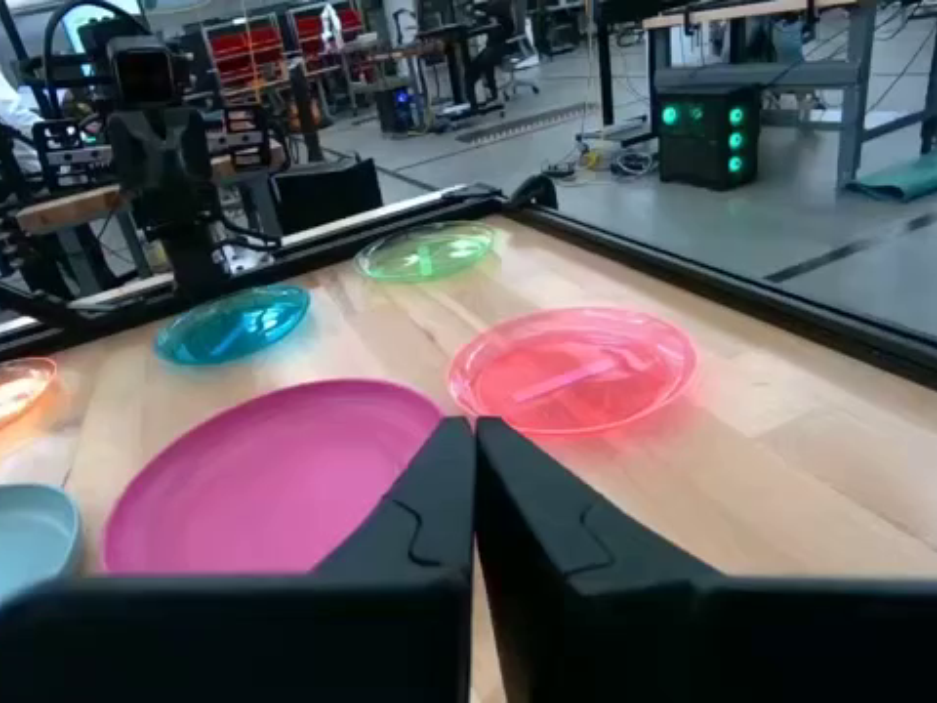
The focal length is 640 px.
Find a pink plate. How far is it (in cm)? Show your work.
Location: (570, 370)
Endpoints: (449, 378), (693, 364)
Apparent span = sqrt((693 - 449)^2 + (378 - 364)^2) = 244 px
True span: about 15.1 cm
Distance from the camera = focal length * true span / apparent span = 640 * 15.1 / 244 = 39.6 cm
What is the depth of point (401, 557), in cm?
6.1
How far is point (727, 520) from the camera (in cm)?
27.1
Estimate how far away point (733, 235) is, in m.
2.580
